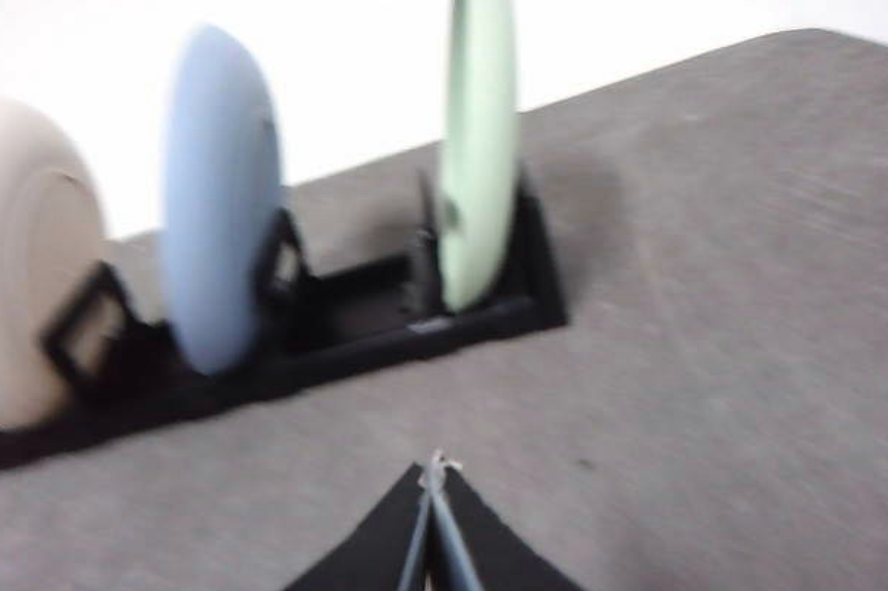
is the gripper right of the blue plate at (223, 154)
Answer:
Yep.
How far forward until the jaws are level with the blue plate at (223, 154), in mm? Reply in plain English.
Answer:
The approach depth from the fingertips to the blue plate at (223, 154) is about 220 millimeters.
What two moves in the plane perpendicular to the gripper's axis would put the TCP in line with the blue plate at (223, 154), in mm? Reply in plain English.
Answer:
To line the gripper up with the blue plate at (223, 154) in its own frame, it should move 104 millimeters left and 44 millimeters up.
